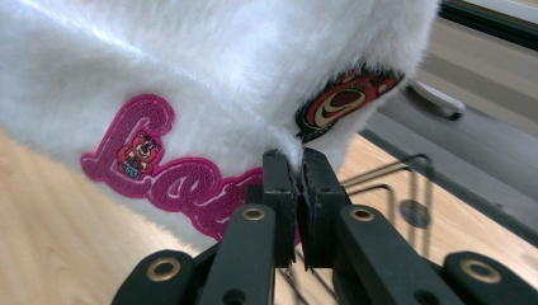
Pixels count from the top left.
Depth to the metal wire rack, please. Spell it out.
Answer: Four hundred thirteen millimetres.
